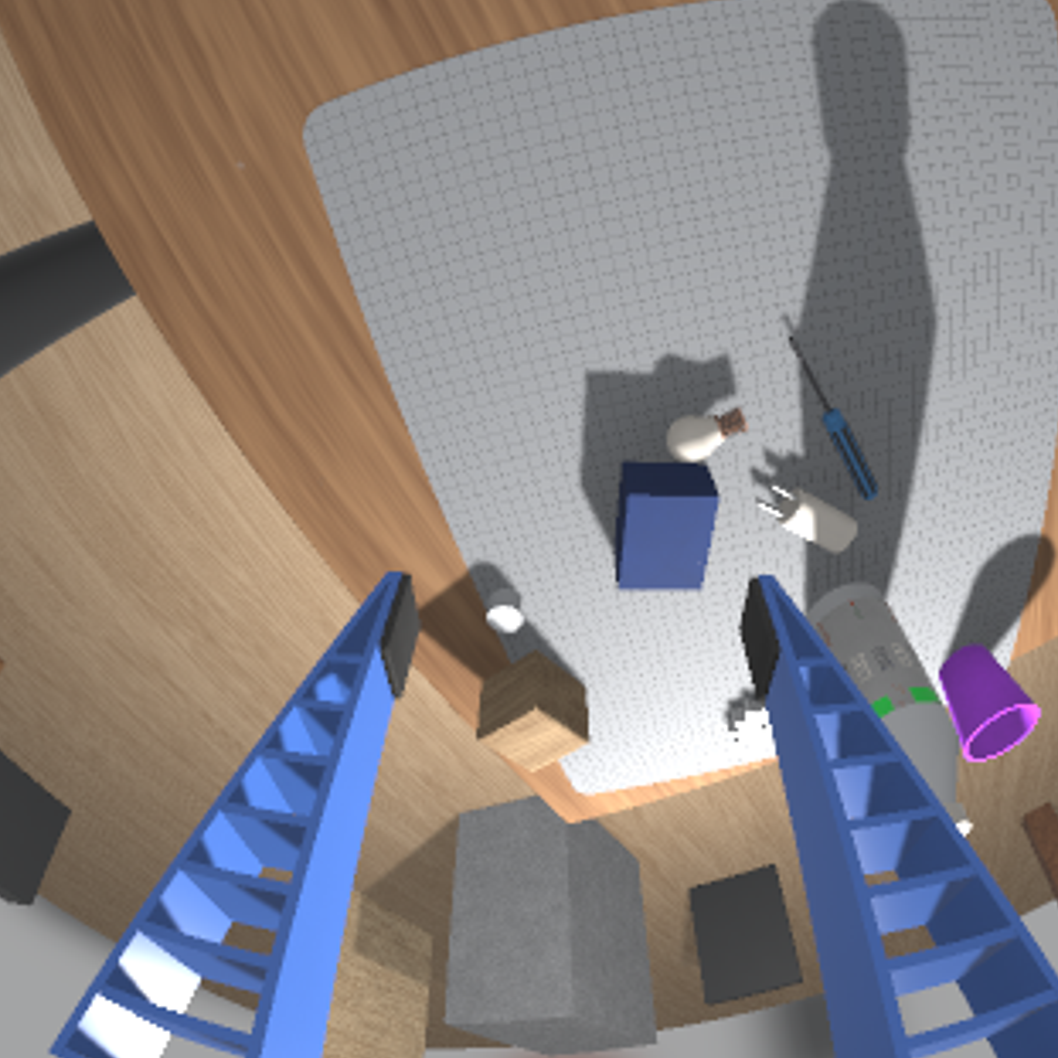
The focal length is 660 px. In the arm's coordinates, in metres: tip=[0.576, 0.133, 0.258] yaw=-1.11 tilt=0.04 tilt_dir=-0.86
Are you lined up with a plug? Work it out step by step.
Plug: pixel (814, 518)
Spot straight below the gripper: (565, 314)
Offset right in the picture ~ 0.140 m
Offset up in the picture ~ -0.109 m
Picture right, in the arm's axes = (cos(yaw), sin(yaw)) = (cos(-1.11), sin(-1.11)) = (0.445, -0.896)
Picture up, in the arm's axes = (-sin(yaw), cos(yaw)) = (0.896, 0.445)
Move = offset right * picture right + offset up * picture up = 0.140 * (0.445, -0.896) + (-0.109) * (0.896, 0.445) = (-0.035, -0.174) m
New position = tip + move = (0.576, 0.133) + (-0.035, -0.174) = (0.541, -0.041) m
Distance to move = sqrt((-0.035)**2 + (-0.174)**2) = 0.177 m
Lined up (within 0.02 m)? 0.177 >= 0.02, so no
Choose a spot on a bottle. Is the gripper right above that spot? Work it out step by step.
Bottle: pixel (893, 685)
Spot straight below the gripper: (565, 314)
Offset right in the picture ~ 0.182 m
Offset up in the picture ~ -0.176 m
Picture right, in the arm's axes = (cos(yaw), sin(yaw)) = (cos(-1.11), sin(-1.11)) = (0.445, -0.896)
Picture up, in the arm's axes = (-sin(yaw), cos(yaw)) = (0.896, 0.445)
Move = offset right * picture right + offset up * picture up = 0.182 * (0.445, -0.896) + (-0.176) * (0.896, 0.445) = (-0.077, -0.241) m
New position = tip + move = (0.576, 0.133) + (-0.077, -0.241) = (0.499, -0.108) m
Distance to move = sqrt((-0.077)**2 + (-0.241)**2) = 0.253 m
Lined up (within 0.02 m)? 0.253 >= 0.02, so no
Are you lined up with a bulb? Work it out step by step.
Bulb: pixel (702, 433)
Spot straight below the gripper: (565, 314)
Offset right in the picture ~ 0.068 m
Offset up in the picture ~ -0.054 m
Picture right, in the arm's axes = (cos(yaw), sin(yaw)) = (cos(-1.11), sin(-1.11)) = (0.445, -0.896)
Picture up, in the arm's axes = (-sin(yaw), cos(yaw)) = (0.896, 0.445)
Move = offset right * picture right + offset up * picture up = 0.068 * (0.445, -0.896) + (-0.054) * (0.896, 0.445) = (-0.018, -0.085) m
New position = tip + move = (0.576, 0.133) + (-0.018, -0.085) = (0.558, 0.048) m
Distance to move = sqrt((-0.018)**2 + (-0.085)**2) = 0.087 m
Lined up (within 0.02 m)? 0.087 >= 0.02, so no
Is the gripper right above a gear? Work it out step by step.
Gear: pixel (750, 722)
Spot straight below the gripper: (565, 314)
Offset right in the picture ~ 0.135 m
Offset up in the picture ~ -0.298 m
Picture right, in the arm's axes = (cos(yaw), sin(yaw)) = (cos(-1.11), sin(-1.11)) = (0.445, -0.896)
Picture up, in the arm's axes = (-sin(yaw), cos(yaw)) = (0.896, 0.445)
Move = offset right * picture right + offset up * picture up = 0.135 * (0.445, -0.896) + (-0.298) * (0.896, 0.445) = (-0.207, -0.254) m
New position = tip + move = (0.576, 0.133) + (-0.207, -0.254) = (0.369, -0.121) m
Distance to move = sqrt((-0.207)**2 + (-0.254)**2) = 0.328 m
Lined up (within 0.02 m)? 0.328 >= 0.02, so no
